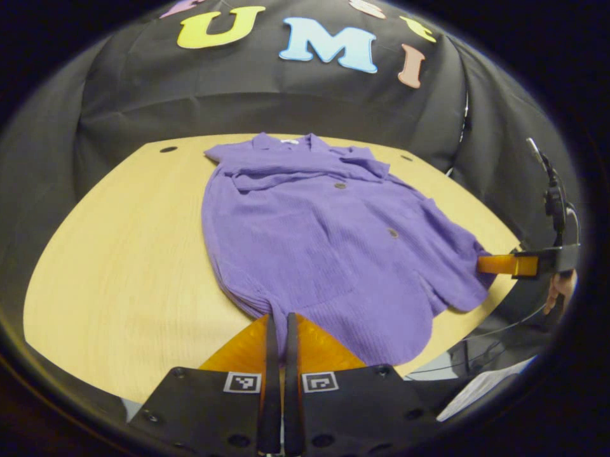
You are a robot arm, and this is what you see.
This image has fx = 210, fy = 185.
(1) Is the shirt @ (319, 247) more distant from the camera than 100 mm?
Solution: Yes
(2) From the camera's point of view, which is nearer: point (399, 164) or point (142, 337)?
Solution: The nearer one is point (142, 337).
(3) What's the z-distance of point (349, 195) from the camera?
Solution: Estimated at 353 mm.
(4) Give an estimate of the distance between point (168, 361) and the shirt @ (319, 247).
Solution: Around 219 mm, point to point.
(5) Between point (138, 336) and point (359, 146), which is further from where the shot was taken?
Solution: Point (359, 146) is further away.
